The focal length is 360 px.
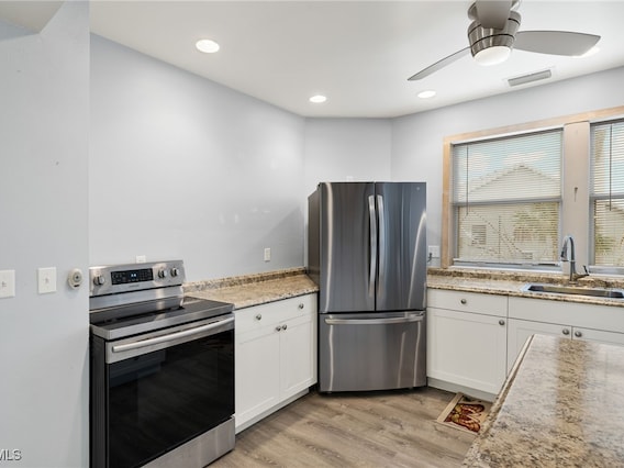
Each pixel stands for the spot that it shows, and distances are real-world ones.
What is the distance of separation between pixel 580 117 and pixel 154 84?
326 cm

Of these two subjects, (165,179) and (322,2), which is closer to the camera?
(322,2)

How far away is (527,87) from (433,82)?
0.86 meters

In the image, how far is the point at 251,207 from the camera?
3206 millimetres

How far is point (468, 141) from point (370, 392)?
2467mm

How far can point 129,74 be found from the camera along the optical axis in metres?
2.31

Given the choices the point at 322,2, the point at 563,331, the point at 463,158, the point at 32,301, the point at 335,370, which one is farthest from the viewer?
the point at 463,158

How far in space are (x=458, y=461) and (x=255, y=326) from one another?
1439mm

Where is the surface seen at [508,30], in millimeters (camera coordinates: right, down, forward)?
(913, -952, 1722)

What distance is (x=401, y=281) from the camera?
298 cm

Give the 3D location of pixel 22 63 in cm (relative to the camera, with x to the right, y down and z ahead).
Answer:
(-123, -73, 148)

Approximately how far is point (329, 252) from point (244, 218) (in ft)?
2.66

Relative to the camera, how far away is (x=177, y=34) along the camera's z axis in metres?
2.17

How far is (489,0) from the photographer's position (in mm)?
1531

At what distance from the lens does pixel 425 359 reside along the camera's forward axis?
3.07m

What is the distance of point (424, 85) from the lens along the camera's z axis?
9.93ft

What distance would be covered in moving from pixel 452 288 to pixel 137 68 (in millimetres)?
2820

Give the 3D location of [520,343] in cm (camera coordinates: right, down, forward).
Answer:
(150, 79, 267)

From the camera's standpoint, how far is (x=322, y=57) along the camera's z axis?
250cm

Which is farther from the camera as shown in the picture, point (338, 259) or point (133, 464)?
point (338, 259)

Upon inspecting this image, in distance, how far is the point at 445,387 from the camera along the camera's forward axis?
10.1ft

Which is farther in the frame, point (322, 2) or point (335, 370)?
point (335, 370)

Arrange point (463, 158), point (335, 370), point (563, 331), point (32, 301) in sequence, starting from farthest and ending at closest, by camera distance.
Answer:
point (463, 158)
point (335, 370)
point (563, 331)
point (32, 301)
